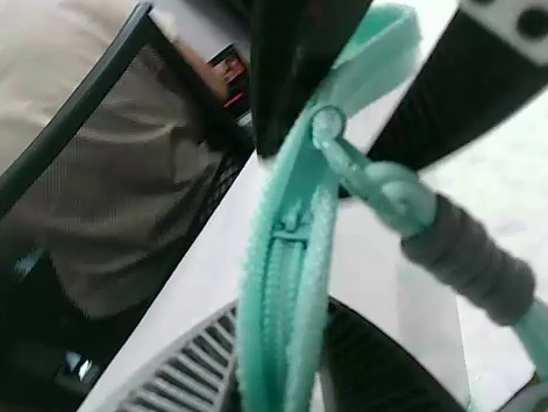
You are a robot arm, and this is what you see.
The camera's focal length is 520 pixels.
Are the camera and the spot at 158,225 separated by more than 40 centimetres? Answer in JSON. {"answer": true}
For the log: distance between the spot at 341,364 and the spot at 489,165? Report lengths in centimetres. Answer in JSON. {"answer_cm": 32.8}
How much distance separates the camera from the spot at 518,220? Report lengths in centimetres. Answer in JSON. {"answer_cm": 34.2}
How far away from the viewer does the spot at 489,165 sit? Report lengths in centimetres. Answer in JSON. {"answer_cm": 39.1}
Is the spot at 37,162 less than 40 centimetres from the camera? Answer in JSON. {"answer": false}
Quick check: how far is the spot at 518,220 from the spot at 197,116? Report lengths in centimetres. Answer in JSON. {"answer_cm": 65.1}
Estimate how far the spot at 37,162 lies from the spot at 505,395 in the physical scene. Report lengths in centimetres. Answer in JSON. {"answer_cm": 63.7}
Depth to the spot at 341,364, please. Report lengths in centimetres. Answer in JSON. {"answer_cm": 10.5}
